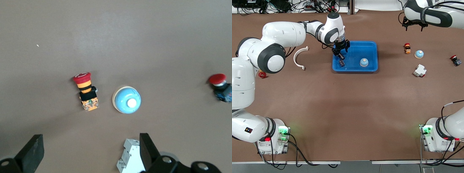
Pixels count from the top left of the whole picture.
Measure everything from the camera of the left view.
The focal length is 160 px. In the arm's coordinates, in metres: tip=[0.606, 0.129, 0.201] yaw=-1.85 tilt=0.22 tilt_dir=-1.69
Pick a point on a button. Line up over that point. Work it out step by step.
Button: pixel (86, 91)
Spot straight below the gripper: (76, 97)
Error right in the picture ≈ 0.019 m
Error up in the picture ≈ 0.016 m
Picture right, in the arm's axes = (cos(yaw), sin(yaw)) = (cos(-1.85), sin(-1.85)) = (-0.276, -0.961)
Picture up, in the arm's axes = (-sin(yaw), cos(yaw)) = (0.961, -0.276)
Move = error right × picture right + error up × picture up = 0.019 × (-0.276, -0.961) + 0.016 × (0.961, -0.276) = (0.010, -0.023) m
Goal = tip + move = (0.606, 0.129) + (0.010, -0.023) = (0.616, 0.106) m
Distance to move = √(0.010² + (-0.023)²) = 0.025 m
Lined up to begin with (within 0.02 m)? 0.025 ≥ 0.02, so no
